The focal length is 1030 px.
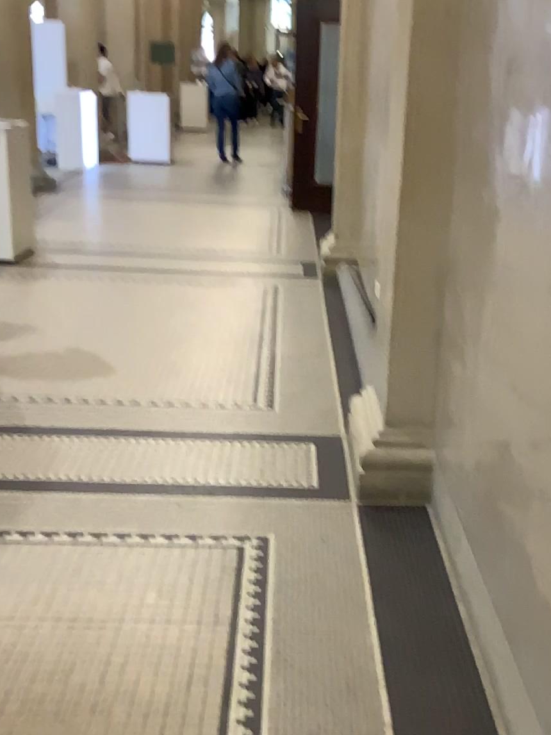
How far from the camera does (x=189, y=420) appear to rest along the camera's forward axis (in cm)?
454

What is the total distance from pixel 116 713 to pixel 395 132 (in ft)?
6.89

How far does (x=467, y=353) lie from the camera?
288 centimetres

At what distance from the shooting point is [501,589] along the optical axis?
2.43 meters

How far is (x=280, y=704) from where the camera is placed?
255cm

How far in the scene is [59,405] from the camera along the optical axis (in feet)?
15.5

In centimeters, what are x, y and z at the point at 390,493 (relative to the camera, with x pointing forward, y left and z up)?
(377, -43, -47)

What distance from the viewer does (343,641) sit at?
2.85 metres

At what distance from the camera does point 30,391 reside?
4909 millimetres

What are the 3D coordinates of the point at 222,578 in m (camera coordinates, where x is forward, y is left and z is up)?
(3.20, 0.17, -0.66)

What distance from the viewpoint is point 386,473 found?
3795mm

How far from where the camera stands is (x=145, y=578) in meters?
3.19

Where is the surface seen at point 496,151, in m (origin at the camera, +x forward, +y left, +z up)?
(2.65, -0.57, 0.55)
